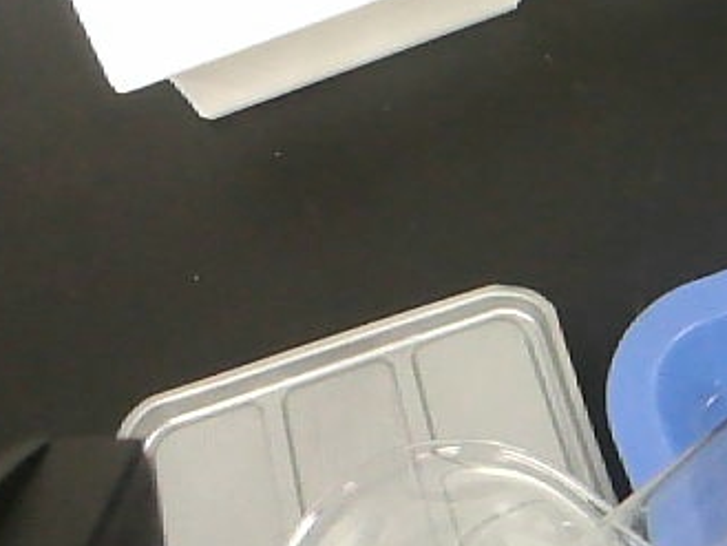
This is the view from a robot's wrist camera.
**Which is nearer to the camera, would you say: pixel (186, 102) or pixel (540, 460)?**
Pixel (540, 460) is closer to the camera.

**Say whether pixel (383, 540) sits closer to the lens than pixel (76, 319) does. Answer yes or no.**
yes

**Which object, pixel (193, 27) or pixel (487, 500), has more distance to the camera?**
Farther: pixel (193, 27)

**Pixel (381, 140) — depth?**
It's roughly 404mm from the lens.

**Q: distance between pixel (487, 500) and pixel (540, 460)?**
Roughly 21mm.

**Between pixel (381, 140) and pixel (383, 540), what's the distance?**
153mm

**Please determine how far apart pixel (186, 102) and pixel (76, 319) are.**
About 97mm apart.

